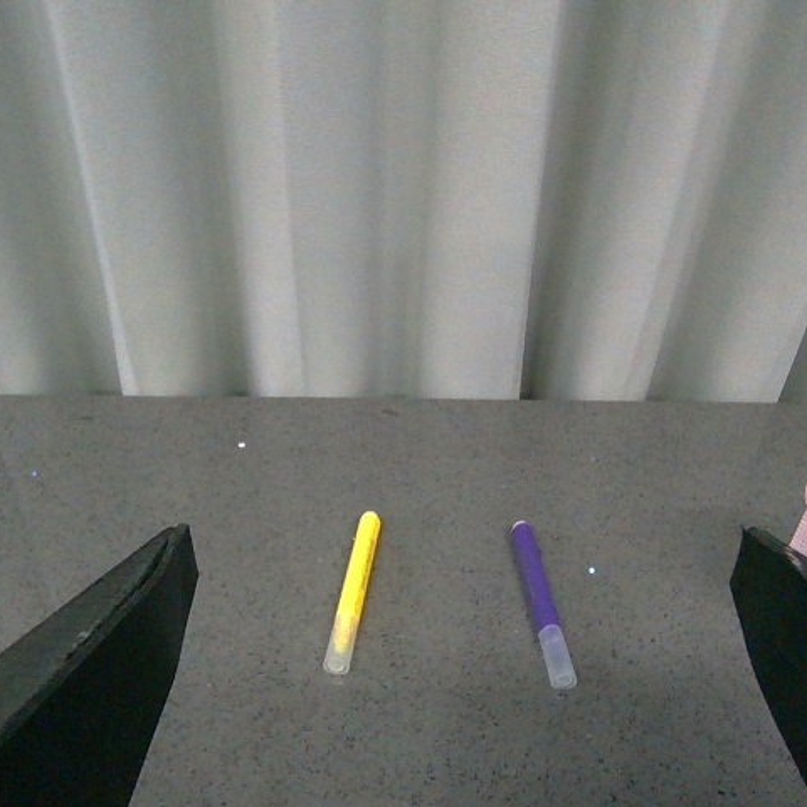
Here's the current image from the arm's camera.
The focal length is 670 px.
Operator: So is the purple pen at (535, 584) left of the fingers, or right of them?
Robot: Going by the photo, right.
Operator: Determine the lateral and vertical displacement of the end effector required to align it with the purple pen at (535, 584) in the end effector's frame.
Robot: You'd move 3.4 inches right and 10.0 inches down.
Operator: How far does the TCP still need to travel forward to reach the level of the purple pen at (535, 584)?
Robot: 10.0 inches in the pointing direction.
